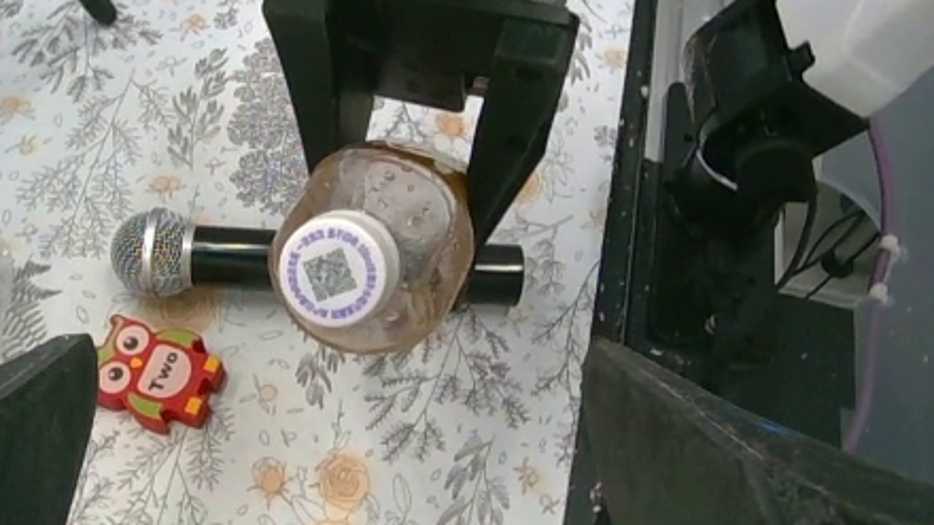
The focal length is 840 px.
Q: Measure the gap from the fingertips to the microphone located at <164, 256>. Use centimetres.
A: My estimate: 32.1 centimetres.
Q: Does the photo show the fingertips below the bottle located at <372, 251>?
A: Yep.
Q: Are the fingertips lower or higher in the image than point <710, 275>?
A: The fingertips are lower in the image.
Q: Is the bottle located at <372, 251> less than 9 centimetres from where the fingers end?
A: Yep
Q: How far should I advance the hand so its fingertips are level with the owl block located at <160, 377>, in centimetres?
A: Approx. 15.4 centimetres.
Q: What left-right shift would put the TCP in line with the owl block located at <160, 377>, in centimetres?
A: 10.0 centimetres left, more or less.
